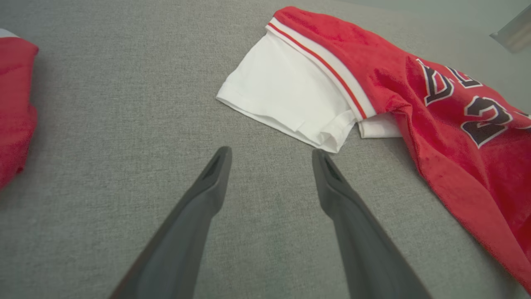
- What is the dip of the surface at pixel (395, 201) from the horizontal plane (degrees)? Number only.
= 0
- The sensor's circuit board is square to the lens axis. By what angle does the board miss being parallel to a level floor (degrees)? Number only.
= 25
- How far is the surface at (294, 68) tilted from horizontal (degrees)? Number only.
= 1
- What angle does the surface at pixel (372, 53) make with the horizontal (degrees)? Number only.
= 21
